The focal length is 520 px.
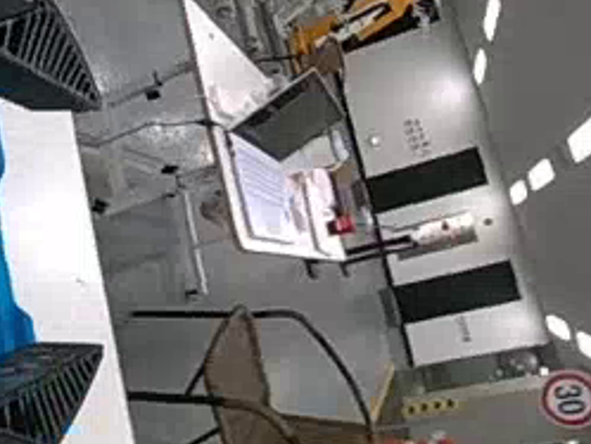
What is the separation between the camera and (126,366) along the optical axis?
172.7cm

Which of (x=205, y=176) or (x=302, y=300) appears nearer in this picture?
(x=205, y=176)

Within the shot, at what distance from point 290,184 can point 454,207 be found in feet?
25.443

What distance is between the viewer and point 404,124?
8540mm

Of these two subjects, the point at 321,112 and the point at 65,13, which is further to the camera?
the point at 65,13

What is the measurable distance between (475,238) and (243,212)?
839.9 centimetres

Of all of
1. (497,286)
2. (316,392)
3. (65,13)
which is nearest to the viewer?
(65,13)

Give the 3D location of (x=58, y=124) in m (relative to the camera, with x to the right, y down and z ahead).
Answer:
(-0.229, -0.094, 0.488)

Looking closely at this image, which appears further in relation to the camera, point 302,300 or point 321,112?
point 302,300

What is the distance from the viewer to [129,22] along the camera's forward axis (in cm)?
245.5

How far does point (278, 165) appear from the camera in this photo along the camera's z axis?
1471 mm

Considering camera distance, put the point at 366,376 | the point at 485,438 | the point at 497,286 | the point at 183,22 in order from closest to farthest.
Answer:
the point at 183,22, the point at 366,376, the point at 485,438, the point at 497,286

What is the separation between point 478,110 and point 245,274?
634.0 centimetres

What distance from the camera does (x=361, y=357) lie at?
6.028 meters

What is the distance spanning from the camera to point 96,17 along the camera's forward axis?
2.160 m

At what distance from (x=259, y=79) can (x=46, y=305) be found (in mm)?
1265

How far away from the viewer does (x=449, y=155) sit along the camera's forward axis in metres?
8.527

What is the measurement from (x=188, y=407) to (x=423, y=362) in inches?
321.63

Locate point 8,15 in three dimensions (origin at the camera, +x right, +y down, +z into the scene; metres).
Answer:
(-0.075, -0.054, 0.131)

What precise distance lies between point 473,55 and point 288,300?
19.730 ft

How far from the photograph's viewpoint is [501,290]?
29.564 feet

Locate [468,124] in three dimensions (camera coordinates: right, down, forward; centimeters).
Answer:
(276.7, -156.0, 835.4)

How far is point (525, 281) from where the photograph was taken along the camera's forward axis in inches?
349.97
